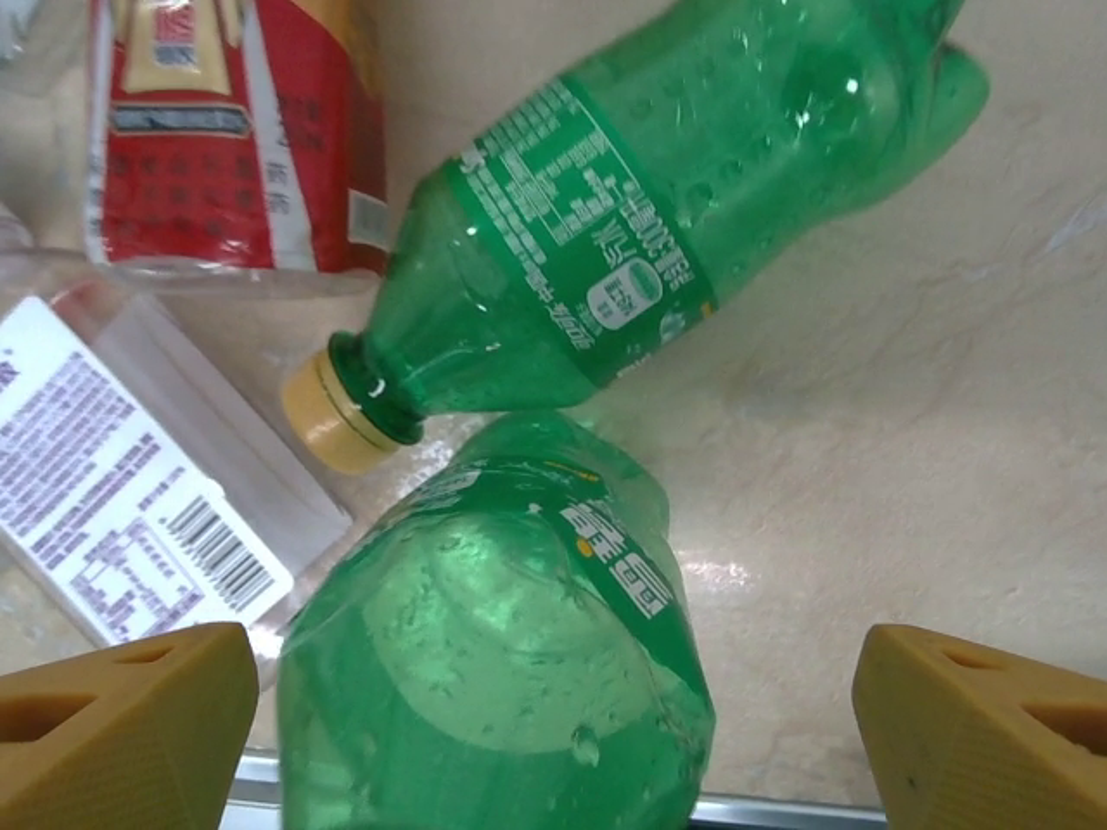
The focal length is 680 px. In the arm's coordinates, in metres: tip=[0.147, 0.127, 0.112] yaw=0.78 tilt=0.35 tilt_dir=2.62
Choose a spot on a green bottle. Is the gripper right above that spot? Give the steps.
Green bottle: pixel (502, 675)
Where the gripper would land: (554, 656)
Offset right in the image: about -0.004 m
Offset up in the image: about 0.004 m
Image right, in the arm's axes = (cos(yaw), sin(yaw)) = (cos(0.78), sin(0.78)) = (0.711, 0.703)
Image up, in the arm's axes = (-sin(yaw), cos(yaw)) = (-0.703, 0.711)
Move = offset right * image right + offset up * image up = -0.004 * (0.711, 0.703) + 0.004 * (-0.703, 0.711) = (-0.006, 0.000) m
Goal = tip + move = (0.147, 0.127) + (-0.006, 0.000) = (0.141, 0.127) m
Length of the move = sqrt((-0.006)^2 + 0.000^2) = 0.006 m
Lined up (within 0.02 m)? 0.006 < 0.02, so yes
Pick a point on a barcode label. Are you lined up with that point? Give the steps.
Barcode label: pixel (121, 485)
Where the gripper would land: (554, 656)
Offset right in the image: about -0.112 m
Offset up in the image: about 0.006 m
Image right, in the arm's axes = (cos(yaw), sin(yaw)) = (cos(0.78), sin(0.78)) = (0.711, 0.703)
Image up, in the arm's axes = (-sin(yaw), cos(yaw)) = (-0.703, 0.711)
Move = offset right * image right + offset up * image up = -0.112 * (0.711, 0.703) + 0.006 * (-0.703, 0.711) = (-0.084, -0.074) m
Goal = tip + move = (0.147, 0.127) + (-0.084, -0.074) = (0.063, 0.053) m
Length of the move = sqrt((-0.084)^2 + (-0.074)^2) = 0.112 m
Lined up (within 0.02 m)? 0.112 >= 0.02, so no
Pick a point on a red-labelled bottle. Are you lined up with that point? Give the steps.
Red-labelled bottle: pixel (225, 130)
Where the gripper would land: (554, 656)
Offset right in the image: about -0.069 m
Offset up in the image: about 0.082 m
Image right, in the arm's axes = (cos(yaw), sin(yaw)) = (cos(0.78), sin(0.78)) = (0.711, 0.703)
Image up, in the arm's axes = (-sin(yaw), cos(yaw)) = (-0.703, 0.711)
Move = offset right * image right + offset up * image up = -0.069 * (0.711, 0.703) + 0.082 * (-0.703, 0.711) = (-0.107, 0.010) m
Goal = tip + move = (0.147, 0.127) + (-0.107, 0.010) = (0.040, 0.137) m
Length of the move = sqrt((-0.107)^2 + 0.010^2) = 0.107 m
Lined up (within 0.02 m)? 0.107 >= 0.02, so no
